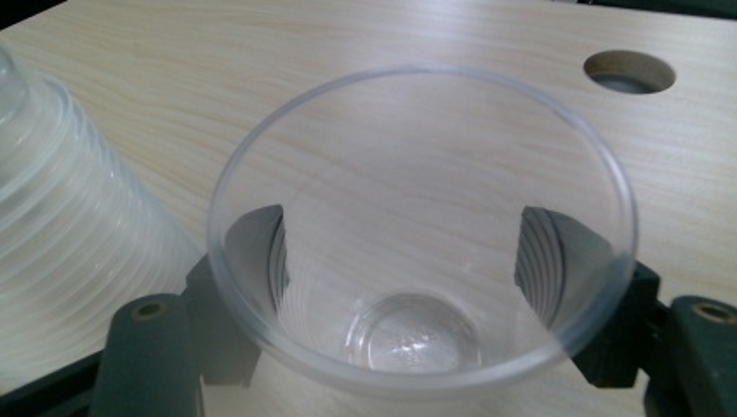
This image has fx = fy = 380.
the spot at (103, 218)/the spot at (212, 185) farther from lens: The spot at (212, 185).
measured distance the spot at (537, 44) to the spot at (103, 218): 27.6 cm.
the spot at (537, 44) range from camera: 26.3 cm.
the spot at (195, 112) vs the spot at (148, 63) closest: The spot at (195, 112).
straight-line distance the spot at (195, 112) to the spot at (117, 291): 17.2 cm.
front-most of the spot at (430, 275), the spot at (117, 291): The spot at (117, 291).
